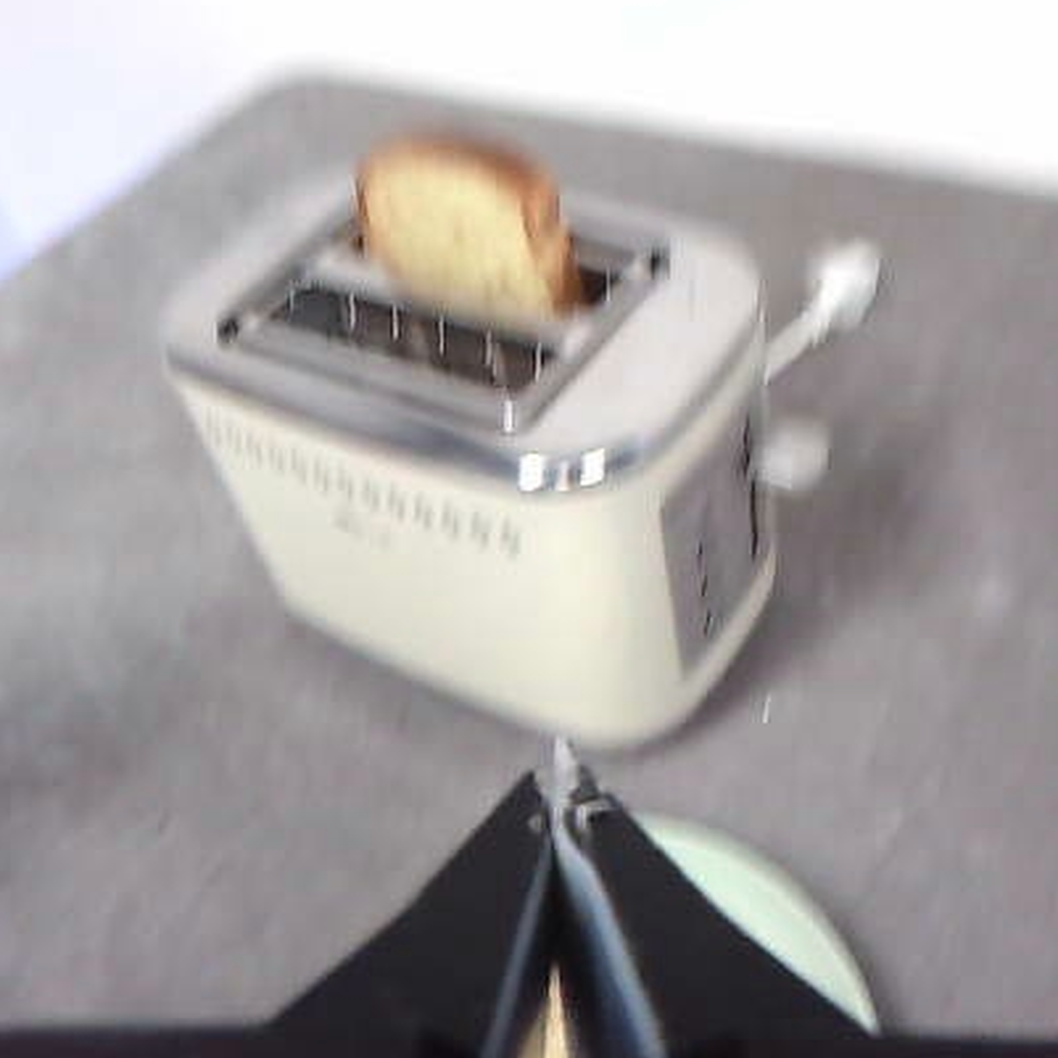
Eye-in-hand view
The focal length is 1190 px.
How wide is the bread, so I know how far to open the claw, in cm? Reply in plain English.
Answer:
The bread: about 6.8cm.
How long would a straight line from the bread at pixel (x=460, y=217) to the toaster at pixel (x=518, y=510) be, in cm? Reply in plain English.
Answer:
That's roughly 14.1cm.
distance from camera to the bread, in cm? Reply in plain English.
Answer:
Its depth is about 49.3cm.
